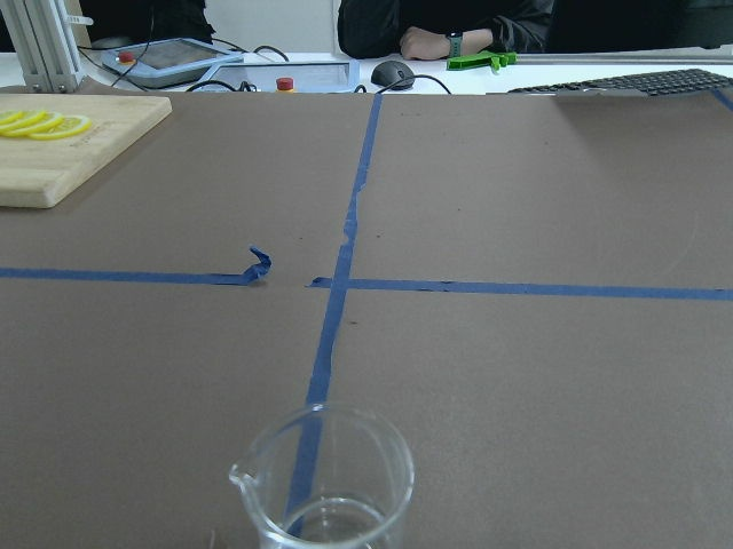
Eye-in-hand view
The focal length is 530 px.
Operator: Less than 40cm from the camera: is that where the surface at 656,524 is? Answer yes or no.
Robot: Yes
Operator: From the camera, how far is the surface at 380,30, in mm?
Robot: Roughly 1276mm
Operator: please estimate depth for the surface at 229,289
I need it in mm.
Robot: Roughly 326mm
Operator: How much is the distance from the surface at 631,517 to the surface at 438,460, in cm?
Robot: Roughly 7.7cm
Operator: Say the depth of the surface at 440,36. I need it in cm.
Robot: Roughly 121.8cm
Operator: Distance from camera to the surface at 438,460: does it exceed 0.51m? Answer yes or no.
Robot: No
